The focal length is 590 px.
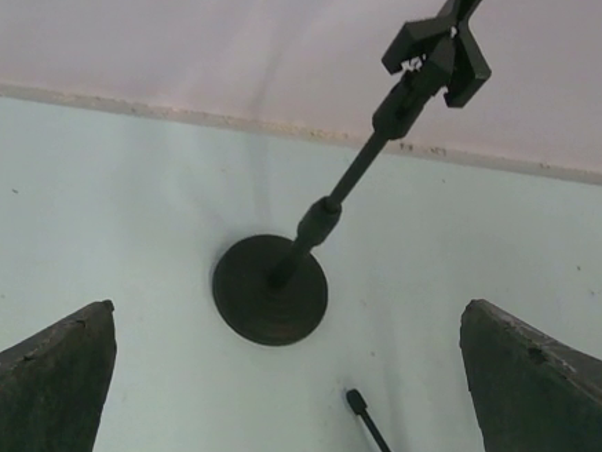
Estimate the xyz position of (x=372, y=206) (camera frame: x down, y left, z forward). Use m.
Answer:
(-0.022, -0.079, 0.658)

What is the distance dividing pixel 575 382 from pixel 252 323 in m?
0.447

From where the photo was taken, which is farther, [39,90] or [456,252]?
[456,252]

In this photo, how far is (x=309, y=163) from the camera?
0.659 m

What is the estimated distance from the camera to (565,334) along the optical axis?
0.655 meters

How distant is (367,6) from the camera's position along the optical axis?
1.822 feet

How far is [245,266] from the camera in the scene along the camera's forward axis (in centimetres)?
54.4

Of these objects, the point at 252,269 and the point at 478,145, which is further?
the point at 478,145

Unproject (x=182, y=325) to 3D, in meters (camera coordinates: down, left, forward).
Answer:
(0.087, 0.103, 0.512)

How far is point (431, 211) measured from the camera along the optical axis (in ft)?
2.247

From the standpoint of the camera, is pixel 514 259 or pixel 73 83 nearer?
pixel 73 83

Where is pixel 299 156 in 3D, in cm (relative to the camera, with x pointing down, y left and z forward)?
(-7.7, 0.2, 65.8)

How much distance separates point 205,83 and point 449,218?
312 mm

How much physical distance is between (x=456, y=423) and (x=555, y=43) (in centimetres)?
40.1

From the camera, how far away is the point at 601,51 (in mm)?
638

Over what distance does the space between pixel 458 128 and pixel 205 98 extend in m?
0.305

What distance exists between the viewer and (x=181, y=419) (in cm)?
47.0

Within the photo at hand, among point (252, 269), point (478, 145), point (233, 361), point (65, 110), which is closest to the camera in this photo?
point (233, 361)

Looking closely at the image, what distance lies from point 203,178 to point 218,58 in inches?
4.70

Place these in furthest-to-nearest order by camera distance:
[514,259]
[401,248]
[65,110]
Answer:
[514,259], [401,248], [65,110]

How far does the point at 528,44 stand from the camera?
2.029ft

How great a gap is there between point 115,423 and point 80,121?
298 mm

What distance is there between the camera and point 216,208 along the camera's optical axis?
1.924 feet
